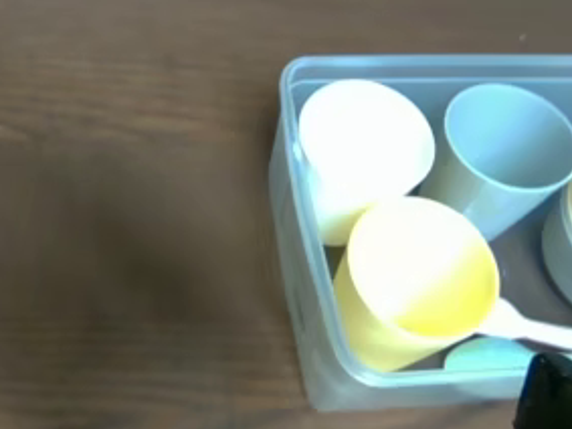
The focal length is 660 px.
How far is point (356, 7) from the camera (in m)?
0.550
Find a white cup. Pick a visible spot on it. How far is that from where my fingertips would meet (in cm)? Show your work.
Where the fingertips would meet: at (186, 392), depth ≈ 9.5 cm
White cup: at (364, 128), depth ≈ 37.4 cm
Forward = object depth - fingertip depth = 37.4 - 9.5 = 27.9 cm
Right of the fingertips ≈ 9.9 cm
Down from the fingertips ≈ -5.1 cm
Total distance = sqrt(forward^2 + right^2 + down^2) = sqrt(27.9^2 + 9.9^2 + (-5.1)^2) = 30.0 cm
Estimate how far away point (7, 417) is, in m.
0.345
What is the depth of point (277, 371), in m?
0.374
